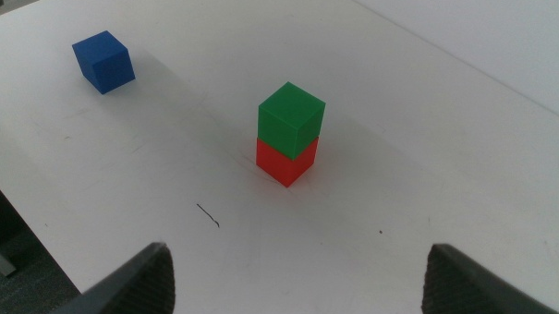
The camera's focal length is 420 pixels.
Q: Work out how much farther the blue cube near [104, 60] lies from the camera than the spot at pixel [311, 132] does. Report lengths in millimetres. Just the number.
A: 85
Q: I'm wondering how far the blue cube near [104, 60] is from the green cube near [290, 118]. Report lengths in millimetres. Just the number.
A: 267
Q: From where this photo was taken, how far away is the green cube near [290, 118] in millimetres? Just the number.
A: 409
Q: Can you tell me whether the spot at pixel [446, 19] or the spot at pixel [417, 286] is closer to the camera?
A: spot at pixel [417, 286]
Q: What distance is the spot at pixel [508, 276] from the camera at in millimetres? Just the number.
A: 439
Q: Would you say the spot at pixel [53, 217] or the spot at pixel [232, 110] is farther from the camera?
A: spot at pixel [232, 110]
